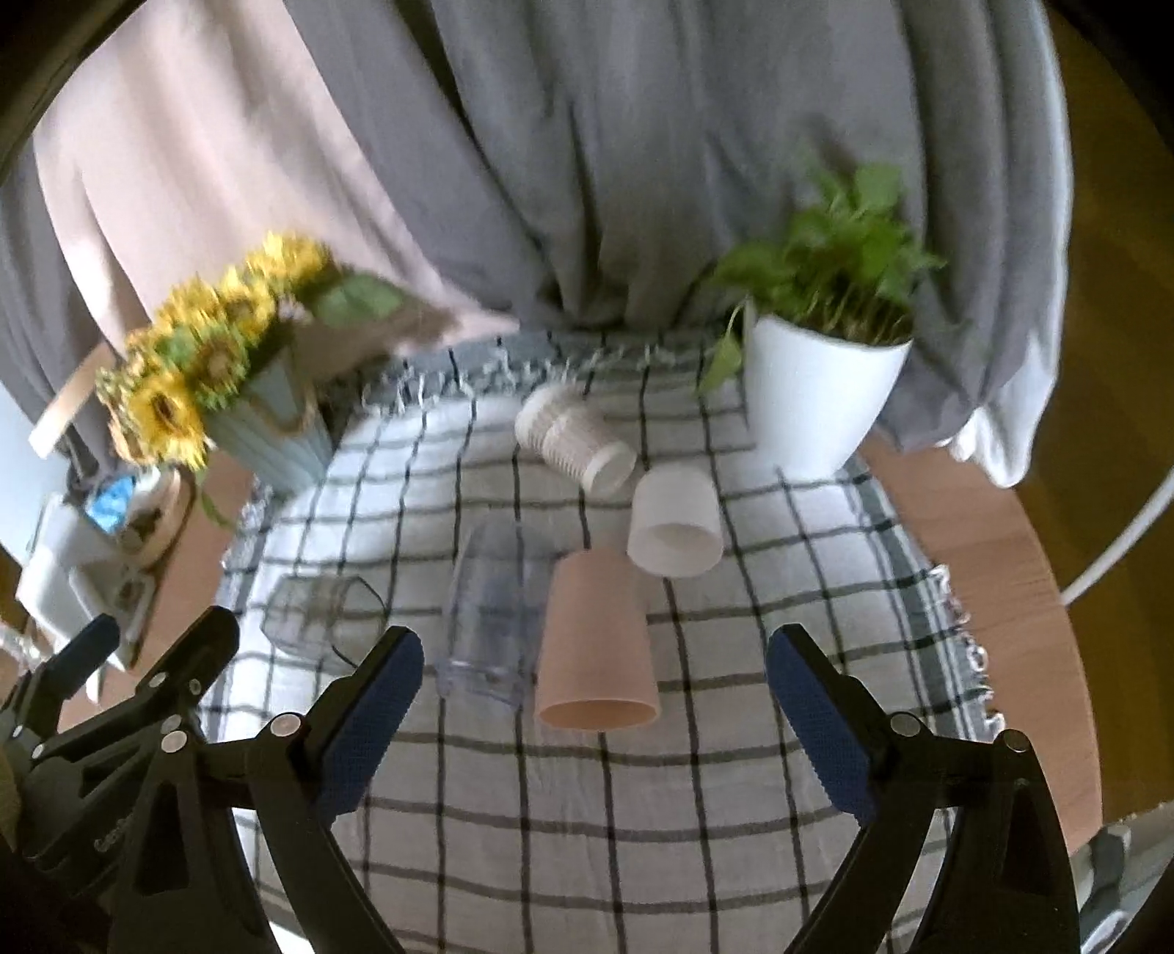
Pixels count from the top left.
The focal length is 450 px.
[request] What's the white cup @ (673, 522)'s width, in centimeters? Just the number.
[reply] 6.4
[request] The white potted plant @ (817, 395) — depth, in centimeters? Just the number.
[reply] 29.8
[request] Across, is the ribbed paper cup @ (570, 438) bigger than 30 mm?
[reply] Yep.
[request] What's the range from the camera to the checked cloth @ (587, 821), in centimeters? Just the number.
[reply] 23.6
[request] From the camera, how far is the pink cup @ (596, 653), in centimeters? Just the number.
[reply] 24.2
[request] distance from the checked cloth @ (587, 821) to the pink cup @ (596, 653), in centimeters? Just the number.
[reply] 11.8
